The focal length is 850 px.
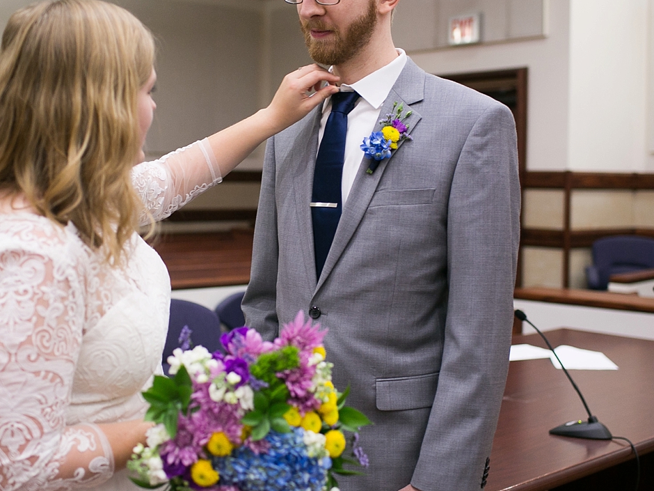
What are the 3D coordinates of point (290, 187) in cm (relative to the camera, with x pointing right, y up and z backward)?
(-7, 11, -166)

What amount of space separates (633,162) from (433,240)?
6.54 meters

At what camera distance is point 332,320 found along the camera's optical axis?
1.55m

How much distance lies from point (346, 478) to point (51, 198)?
768 mm

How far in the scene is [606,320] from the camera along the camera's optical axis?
4057 millimetres

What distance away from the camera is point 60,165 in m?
1.14

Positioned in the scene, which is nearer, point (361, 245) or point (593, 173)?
point (361, 245)

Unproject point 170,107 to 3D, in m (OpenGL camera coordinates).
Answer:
(-1.76, 1.54, -9.45)

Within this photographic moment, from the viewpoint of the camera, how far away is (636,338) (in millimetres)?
3655

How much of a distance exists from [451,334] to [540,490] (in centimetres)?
65

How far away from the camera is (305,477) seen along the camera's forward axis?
1.01 metres

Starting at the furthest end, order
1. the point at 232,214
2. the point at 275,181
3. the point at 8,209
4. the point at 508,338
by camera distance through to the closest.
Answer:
the point at 232,214 → the point at 275,181 → the point at 508,338 → the point at 8,209

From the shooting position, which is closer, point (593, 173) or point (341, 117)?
point (341, 117)

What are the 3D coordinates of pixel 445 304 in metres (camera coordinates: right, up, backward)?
(0.21, -0.11, -1.57)

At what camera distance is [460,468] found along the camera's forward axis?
143cm

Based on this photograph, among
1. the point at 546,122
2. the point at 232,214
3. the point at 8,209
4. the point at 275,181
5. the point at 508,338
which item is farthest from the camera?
the point at 232,214

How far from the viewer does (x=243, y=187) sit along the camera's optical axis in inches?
407

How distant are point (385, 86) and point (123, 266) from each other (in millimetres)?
666

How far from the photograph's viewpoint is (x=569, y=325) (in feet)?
13.8

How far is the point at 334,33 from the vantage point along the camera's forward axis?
1.57 metres

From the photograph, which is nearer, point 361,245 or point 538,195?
point 361,245

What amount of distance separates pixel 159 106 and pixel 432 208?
8180 mm

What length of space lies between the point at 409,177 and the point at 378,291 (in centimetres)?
21
